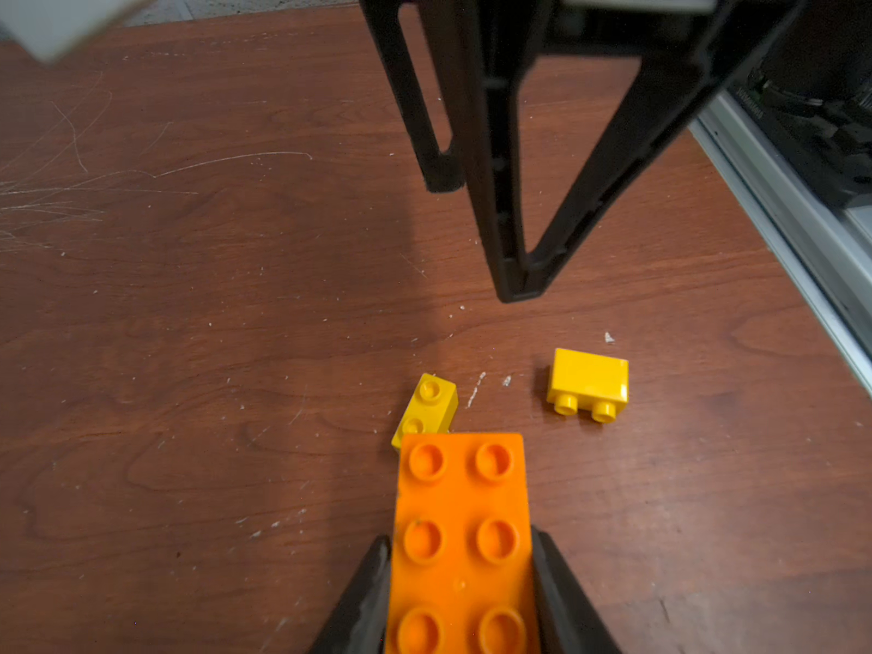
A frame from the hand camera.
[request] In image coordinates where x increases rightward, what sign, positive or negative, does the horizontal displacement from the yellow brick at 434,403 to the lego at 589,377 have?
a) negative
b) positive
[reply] b
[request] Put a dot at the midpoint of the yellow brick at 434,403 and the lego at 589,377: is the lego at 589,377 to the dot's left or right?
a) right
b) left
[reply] a
